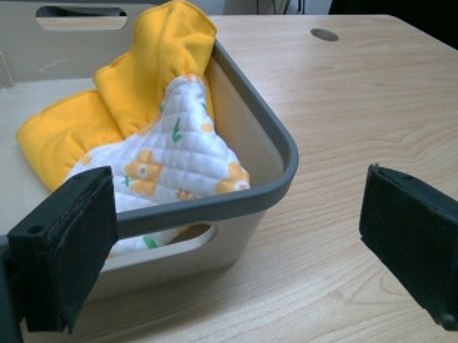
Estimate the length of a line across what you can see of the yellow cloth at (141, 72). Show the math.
Real size ≈ 16.9 cm
Edge pixels: (32, 166), (206, 17)
Size in the image = √((206 − 32)² + (166 − 17)²) = 229 px
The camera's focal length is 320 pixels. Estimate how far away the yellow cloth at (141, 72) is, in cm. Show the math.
Distance = focal length × real size ÷ size in the image = 320 × 16.9 ÷ 229 = 23.6 cm
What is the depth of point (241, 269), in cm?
21.8
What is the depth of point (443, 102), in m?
0.429
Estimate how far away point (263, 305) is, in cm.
20.3
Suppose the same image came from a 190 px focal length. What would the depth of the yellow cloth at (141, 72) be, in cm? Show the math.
Distance = focal length × real size ÷ size in the image = 190 × 16.9 ÷ 229 = 14.0 cm
